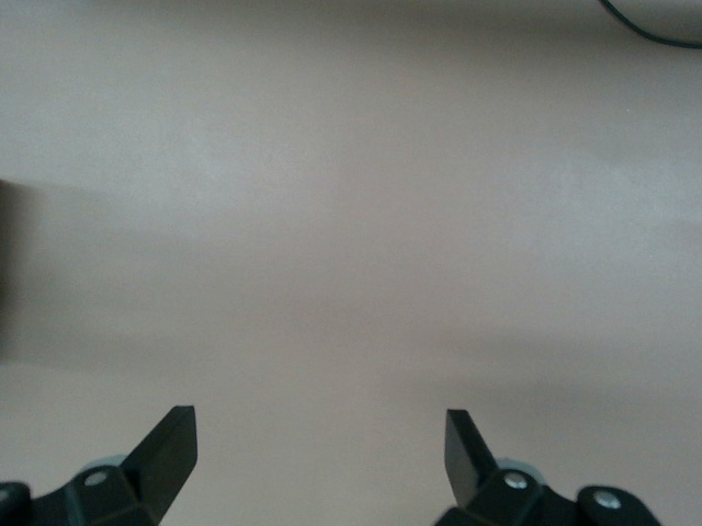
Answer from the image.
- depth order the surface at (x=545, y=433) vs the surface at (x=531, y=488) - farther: the surface at (x=545, y=433)
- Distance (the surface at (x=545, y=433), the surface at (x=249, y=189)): 519 mm
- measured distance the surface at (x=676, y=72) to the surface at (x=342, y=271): 494 mm
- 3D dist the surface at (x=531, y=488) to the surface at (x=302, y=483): 562 mm
